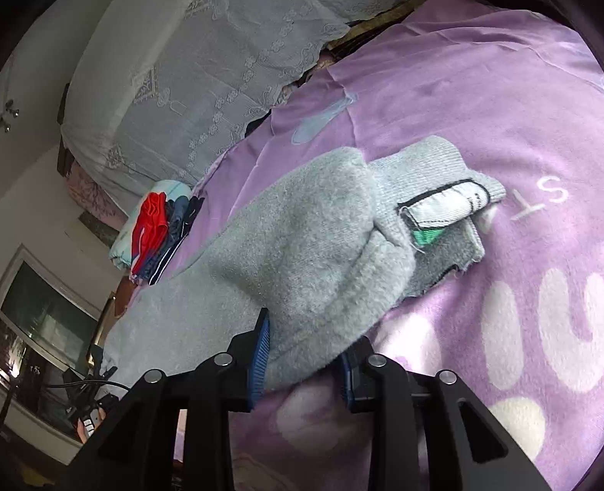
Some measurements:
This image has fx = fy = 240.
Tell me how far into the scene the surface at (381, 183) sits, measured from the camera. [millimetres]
102 millimetres
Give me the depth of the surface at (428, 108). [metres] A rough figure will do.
0.18 metres
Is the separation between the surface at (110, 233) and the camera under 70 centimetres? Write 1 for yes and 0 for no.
0
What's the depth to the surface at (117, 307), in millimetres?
866 millimetres
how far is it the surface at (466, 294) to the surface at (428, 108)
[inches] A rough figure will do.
7 inches
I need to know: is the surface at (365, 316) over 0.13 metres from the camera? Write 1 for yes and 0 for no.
0
